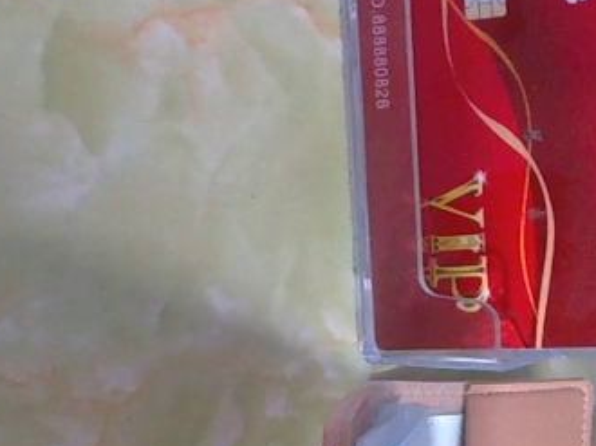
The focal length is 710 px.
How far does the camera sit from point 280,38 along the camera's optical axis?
144 mm

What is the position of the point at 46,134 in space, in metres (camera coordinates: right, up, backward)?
(-0.037, 0.013, -0.108)

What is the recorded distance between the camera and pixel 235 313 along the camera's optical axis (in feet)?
0.433

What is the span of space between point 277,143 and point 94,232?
44mm

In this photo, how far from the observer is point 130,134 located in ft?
0.387

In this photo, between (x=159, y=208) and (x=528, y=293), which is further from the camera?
(x=528, y=293)

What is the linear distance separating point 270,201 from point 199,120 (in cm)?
2.2

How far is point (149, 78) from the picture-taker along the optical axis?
0.121m

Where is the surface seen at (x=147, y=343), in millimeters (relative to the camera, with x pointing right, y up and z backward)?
(-25, -20, -118)

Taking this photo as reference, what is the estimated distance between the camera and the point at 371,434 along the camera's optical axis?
0.132 metres

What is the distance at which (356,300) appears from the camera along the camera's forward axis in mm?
156

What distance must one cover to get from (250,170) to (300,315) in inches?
1.23

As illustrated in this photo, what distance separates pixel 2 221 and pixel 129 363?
3.0cm

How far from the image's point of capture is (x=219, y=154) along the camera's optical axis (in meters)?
0.131

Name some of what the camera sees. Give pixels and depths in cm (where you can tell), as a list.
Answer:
- green table (17, 197): 10.4 cm
- red card (522, 143): 14.7 cm
- clear tray (353, 197)

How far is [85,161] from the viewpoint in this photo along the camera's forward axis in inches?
4.41

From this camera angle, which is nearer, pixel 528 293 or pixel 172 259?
pixel 172 259
